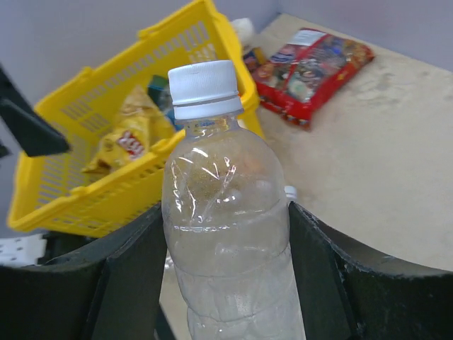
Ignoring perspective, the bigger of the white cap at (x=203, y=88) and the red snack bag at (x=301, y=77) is the red snack bag.
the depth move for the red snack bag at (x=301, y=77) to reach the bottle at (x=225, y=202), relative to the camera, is closer
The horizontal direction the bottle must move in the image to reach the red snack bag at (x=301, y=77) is right.
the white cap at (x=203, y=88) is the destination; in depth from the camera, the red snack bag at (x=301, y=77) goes closer
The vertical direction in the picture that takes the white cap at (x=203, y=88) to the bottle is down.
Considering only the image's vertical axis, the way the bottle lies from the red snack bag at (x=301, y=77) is down.
